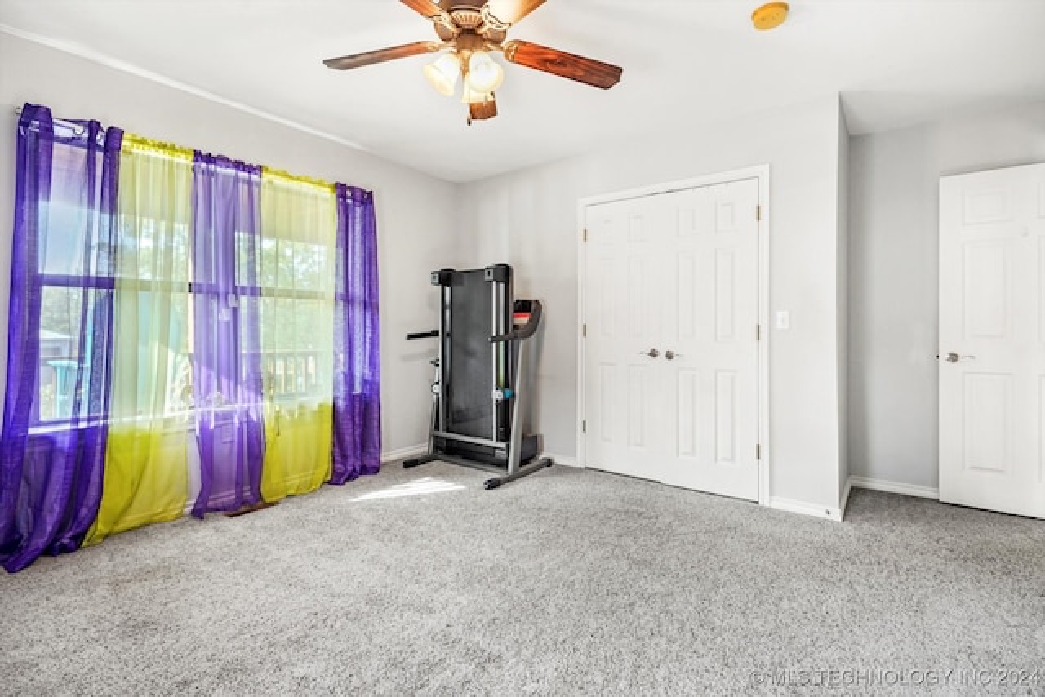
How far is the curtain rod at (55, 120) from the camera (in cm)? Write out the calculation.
Edge pixels: (16, 115), (95, 121)
True span ≈ 40.2 cm
Span in the image = √((95 − 16)² + (121 − 115)²) = 79 px
Focal length ≈ 510 px
Depth = focal length × true span ÷ span in the image = 510 × 40.2 ÷ 79 = 259.5 cm
